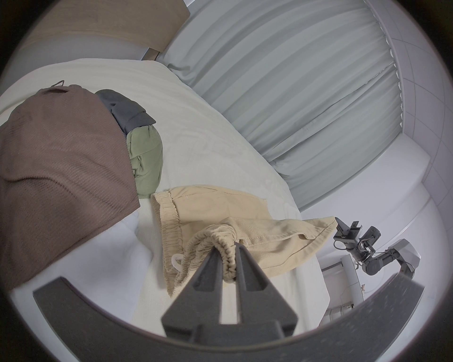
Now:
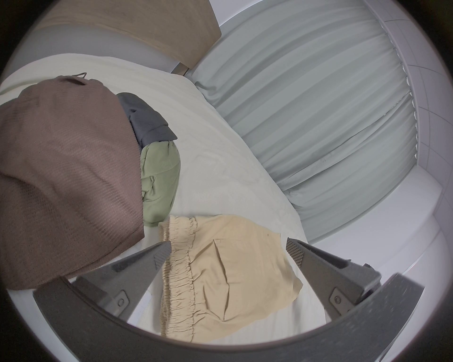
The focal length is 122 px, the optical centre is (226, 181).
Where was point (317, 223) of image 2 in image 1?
[305, 190]
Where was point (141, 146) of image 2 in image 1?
[125, 133]
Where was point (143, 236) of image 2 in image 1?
[139, 205]
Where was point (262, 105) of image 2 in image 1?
[238, 79]
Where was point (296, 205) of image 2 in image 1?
[283, 174]
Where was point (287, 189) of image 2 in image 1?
[273, 160]
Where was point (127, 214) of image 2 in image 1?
[123, 188]
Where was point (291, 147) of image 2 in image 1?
[272, 119]
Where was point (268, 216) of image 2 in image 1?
[254, 184]
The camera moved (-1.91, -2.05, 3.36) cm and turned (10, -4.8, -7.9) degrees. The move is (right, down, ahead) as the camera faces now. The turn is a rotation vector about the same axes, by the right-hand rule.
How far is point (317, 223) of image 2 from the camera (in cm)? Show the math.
Same point in image 1: (305, 190)
Lens distortion: too large to triangulate
Estimated depth ≈ 147.5 cm
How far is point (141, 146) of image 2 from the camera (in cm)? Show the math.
Same point in image 1: (125, 133)
Lens distortion: too large to triangulate
Estimated depth ≈ 14.7 cm
